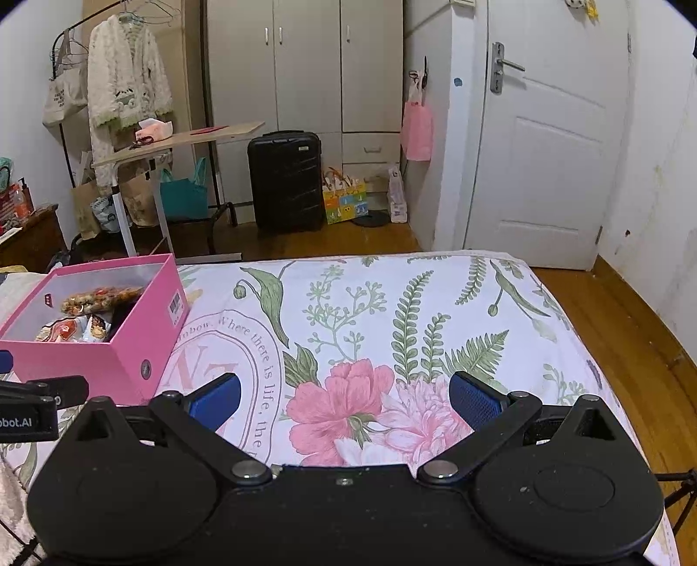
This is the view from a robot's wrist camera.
Prompt: Would you say the surface at column 138, row 222 is behind the surface at column 281, row 539, depth-wise, from the camera's view? (Y/N)
Response: Y

Prompt: Distance from the surface at column 281, row 539 to the white door at column 553, row 144?
Response: 61.8 inches

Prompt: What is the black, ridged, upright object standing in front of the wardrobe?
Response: It is a hard-shell suitcase.

Prompt: Need to know the nearer one: the white door at column 553, row 144 or the surface at column 256, row 418.
Response: the surface at column 256, row 418

Prompt: Find the depth of the surface at column 464, row 189.
Response: 48.4 inches

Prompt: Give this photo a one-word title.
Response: Bedroom

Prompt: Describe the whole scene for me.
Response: A black two-fingered gripper reaches over a table covered with a floral cloth, with a pink box of packaged items on the left. Behind it are a small folding table, a rack of hanging clothes, luggage, bags and a pale wardrobe. A closed door stands at the right, above a wooden floor.

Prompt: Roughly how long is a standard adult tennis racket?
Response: About 69 cm (27 inches)

